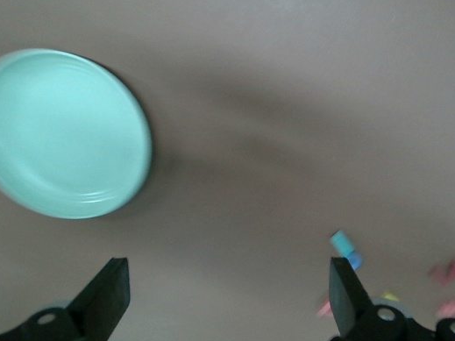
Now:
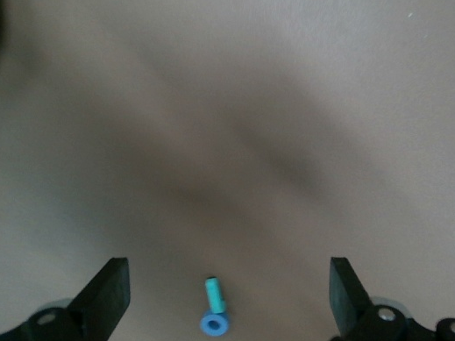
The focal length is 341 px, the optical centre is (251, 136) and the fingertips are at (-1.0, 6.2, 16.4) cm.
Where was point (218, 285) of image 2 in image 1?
[344, 233]
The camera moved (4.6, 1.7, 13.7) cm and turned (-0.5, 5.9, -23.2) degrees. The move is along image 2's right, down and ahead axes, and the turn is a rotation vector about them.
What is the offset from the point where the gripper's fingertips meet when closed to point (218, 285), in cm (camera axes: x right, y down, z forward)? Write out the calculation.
Same point in image 1: (344, 233)
Lens distortion: small
Corrected for the turn = (344, 233) rotated by (0.5, -5.9, 23.2) degrees = (264, 250)
Disparity in x = 264 − 218 = 46 px
Pixels from centre = 264 − 251 = 13 px
Depth = (focal length × move right − pixels from centre × move ahead) / disparity = (341 × 4.6 − 13 × 13.7) / 46 = (1568.6 − 178.1) / 46 = 1390.5 / 46 = 30.2 cm
Right of the camera = (x − centre x) × depth / focal length = (218 − 251) × 30.2 / 341 = -2.9 cm
Down from the camera = (y − centre y) × depth / focal length = (285 − 136) × 30.2 / 341 = 13.2 cm
Offset = (right, down, depth) − fingertips = (-2.9, 13.2, 30.2) − (-1.0, 6.2, 16.4) = (-1.9, 7.0, 13.8) cm
Would closing now pinch that exact spot? no
